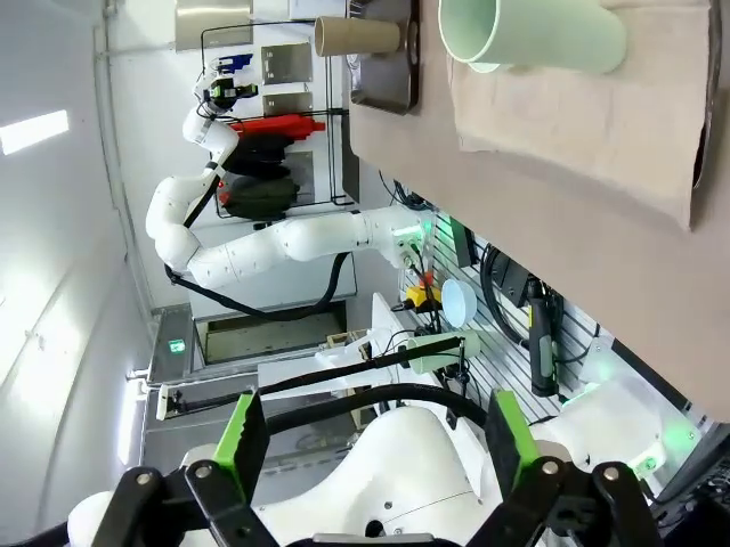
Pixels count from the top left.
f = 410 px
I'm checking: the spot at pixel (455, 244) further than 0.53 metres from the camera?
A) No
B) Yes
B
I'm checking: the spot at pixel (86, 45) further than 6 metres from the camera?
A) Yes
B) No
B
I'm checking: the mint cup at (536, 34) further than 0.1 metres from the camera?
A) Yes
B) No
A
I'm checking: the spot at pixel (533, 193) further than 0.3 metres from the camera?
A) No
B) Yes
B
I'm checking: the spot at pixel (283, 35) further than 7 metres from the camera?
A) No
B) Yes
A
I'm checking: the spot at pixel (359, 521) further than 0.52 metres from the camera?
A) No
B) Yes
A
